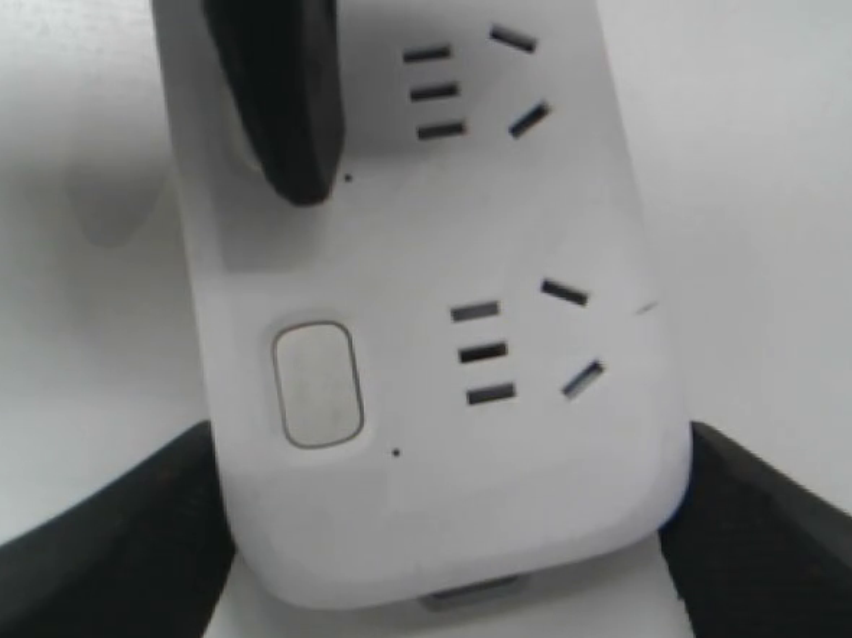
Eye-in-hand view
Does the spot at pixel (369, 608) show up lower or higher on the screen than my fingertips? Lower.
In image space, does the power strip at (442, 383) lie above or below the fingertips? Above.
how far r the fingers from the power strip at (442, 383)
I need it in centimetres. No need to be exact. Approx. 3 cm.
